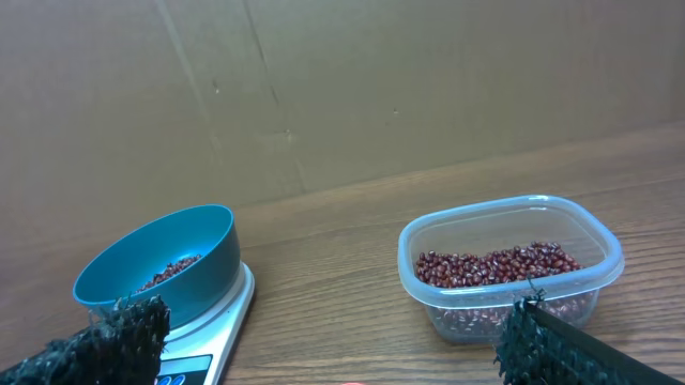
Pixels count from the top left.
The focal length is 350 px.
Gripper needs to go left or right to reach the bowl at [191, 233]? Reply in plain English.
Left, that's it.
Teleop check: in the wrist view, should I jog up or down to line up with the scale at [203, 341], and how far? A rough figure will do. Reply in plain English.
Should be 204 millimeters down.
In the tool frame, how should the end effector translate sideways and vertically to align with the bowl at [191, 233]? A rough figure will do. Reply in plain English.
It's 194 millimeters left and 165 millimeters down.
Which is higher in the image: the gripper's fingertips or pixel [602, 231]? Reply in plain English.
Pixel [602, 231] is higher in the image.
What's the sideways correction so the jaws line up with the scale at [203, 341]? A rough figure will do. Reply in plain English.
From here, 134 millimeters left.
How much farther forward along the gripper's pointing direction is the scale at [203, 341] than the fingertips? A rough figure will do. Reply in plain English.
174 millimeters from the fingertips.
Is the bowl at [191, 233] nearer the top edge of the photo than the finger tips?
Yes.
